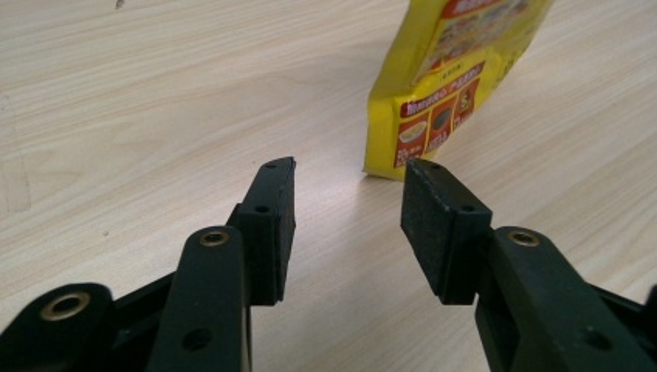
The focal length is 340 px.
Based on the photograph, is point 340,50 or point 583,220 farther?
point 340,50

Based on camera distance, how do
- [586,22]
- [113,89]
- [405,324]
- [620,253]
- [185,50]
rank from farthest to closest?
[586,22]
[185,50]
[113,89]
[620,253]
[405,324]

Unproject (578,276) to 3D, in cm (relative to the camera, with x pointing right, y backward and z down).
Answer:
(4.6, -6.2, 1.7)

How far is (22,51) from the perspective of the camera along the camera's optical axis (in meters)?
0.213

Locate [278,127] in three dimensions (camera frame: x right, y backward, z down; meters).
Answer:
(-0.028, -0.189, -0.033)

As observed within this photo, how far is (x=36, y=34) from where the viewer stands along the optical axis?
0.222 metres

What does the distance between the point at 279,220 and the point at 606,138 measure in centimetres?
21.2

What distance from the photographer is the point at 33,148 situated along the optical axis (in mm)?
175

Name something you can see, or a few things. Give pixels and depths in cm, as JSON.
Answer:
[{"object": "pouch", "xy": [433, 99], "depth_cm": 14.0}]

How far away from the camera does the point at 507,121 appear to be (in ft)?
0.653

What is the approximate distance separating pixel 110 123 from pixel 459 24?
0.598ft

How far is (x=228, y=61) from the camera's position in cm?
21.7

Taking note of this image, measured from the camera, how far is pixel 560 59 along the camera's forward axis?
0.233 meters

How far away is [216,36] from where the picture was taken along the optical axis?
231 millimetres

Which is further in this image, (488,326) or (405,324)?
(405,324)

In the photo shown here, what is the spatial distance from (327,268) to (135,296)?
0.090 m

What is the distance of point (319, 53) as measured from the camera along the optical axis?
0.740 ft

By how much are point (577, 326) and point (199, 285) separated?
0.062 metres
